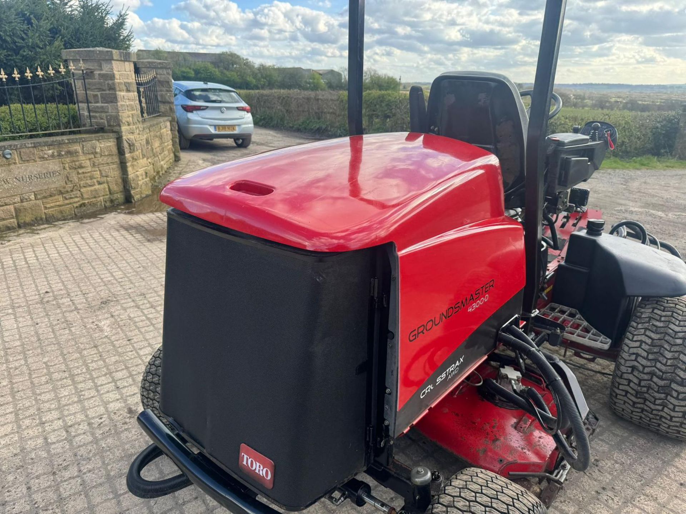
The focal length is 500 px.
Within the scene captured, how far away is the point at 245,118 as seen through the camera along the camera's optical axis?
40.7ft

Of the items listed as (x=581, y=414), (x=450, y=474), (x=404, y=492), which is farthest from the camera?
(x=450, y=474)

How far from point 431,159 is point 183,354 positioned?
1.25 meters

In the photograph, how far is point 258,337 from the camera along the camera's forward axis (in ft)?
5.42

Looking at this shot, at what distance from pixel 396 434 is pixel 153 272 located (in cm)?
415

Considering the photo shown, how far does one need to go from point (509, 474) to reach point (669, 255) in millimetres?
1841

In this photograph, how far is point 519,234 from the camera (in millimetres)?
2312

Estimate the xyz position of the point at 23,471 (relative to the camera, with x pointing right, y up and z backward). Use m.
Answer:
(-1.65, -1.11, -2.61)

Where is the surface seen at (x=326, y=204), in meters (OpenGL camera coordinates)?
(-0.05, 0.16, -1.56)

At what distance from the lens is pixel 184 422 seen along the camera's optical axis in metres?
2.02

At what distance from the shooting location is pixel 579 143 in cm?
322

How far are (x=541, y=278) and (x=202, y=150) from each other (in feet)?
36.6

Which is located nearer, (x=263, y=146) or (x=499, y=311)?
(x=499, y=311)

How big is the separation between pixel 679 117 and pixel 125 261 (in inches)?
627

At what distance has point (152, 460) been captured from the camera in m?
2.37

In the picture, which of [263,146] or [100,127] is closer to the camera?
[100,127]

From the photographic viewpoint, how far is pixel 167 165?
989cm

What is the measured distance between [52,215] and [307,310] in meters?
6.53

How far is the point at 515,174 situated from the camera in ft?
8.72

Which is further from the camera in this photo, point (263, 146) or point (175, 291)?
point (263, 146)

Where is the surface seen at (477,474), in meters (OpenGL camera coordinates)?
(0.49, -0.80, -1.85)

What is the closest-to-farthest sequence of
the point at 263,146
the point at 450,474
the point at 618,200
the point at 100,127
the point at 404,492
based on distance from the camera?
the point at 404,492, the point at 450,474, the point at 100,127, the point at 618,200, the point at 263,146

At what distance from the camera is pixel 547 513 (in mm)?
2367
